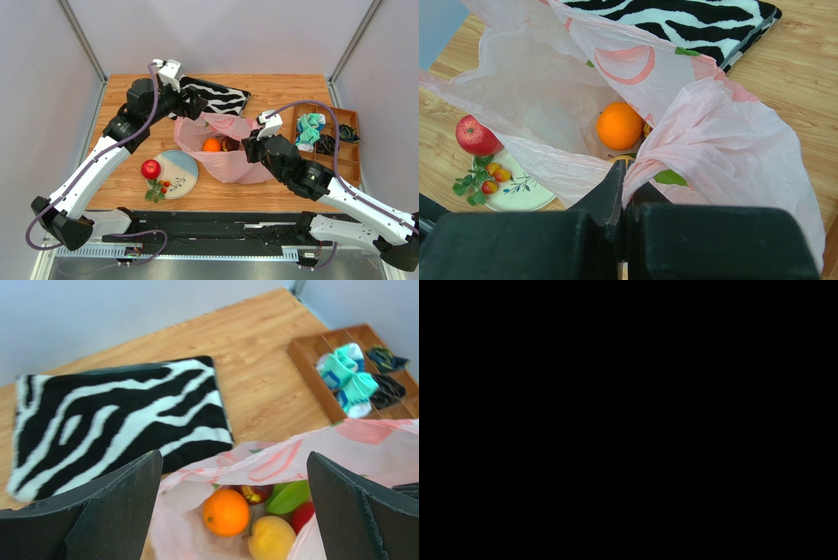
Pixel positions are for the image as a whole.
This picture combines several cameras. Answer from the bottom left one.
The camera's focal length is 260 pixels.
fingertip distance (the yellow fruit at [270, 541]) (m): 0.296
